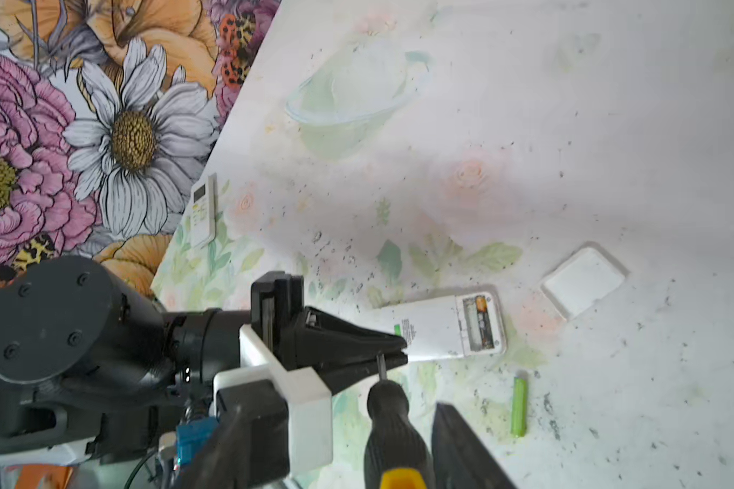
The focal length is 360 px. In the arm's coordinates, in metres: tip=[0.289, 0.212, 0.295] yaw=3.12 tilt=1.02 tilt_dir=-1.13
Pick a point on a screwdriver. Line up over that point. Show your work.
Screwdriver: at (392, 430)
Where the gripper would land: (534, 393)
Offset right in the image ≈ -0.011 m
Offset up in the image ≈ -0.006 m
Image right, in the arm's axes = (cos(yaw), sin(yaw)) = (cos(3.12), sin(3.12)) = (-1.000, 0.022)
Image up, in the arm's axes = (-sin(yaw), cos(yaw)) = (-0.022, -1.000)
Move = offset right · image right + offset up · image up = -0.011 · (-1.000, 0.022) + (-0.006) · (-0.022, -1.000) = (0.011, 0.006) m
New position = tip + move = (0.289, 0.212) + (0.011, 0.006) = (0.300, 0.218) m
Distance to move = √(0.011² + 0.006²) = 0.013 m
Lined up before moving (within 0.02 m)? 0.013 < 0.02, so yes
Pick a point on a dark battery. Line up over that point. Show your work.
Dark battery: at (484, 324)
Where the gripper would land: (534, 393)
Offset right in the image ≈ -0.029 m
Offset up in the image ≈ 0.053 m
Image right, in the arm's axes = (cos(yaw), sin(yaw)) = (cos(3.12), sin(3.12)) = (-1.000, 0.022)
Image up, in the arm's axes = (-sin(yaw), cos(yaw)) = (-0.022, -1.000)
Move = offset right · image right + offset up · image up = -0.029 · (-1.000, 0.022) + 0.053 · (-0.022, -1.000) = (0.028, -0.054) m
New position = tip + move = (0.289, 0.212) + (0.028, -0.054) = (0.317, 0.158) m
Distance to move = √(0.028² + (-0.054)²) = 0.061 m
Lined up before moving (within 0.02 m)? 0.061 ≥ 0.02, so no
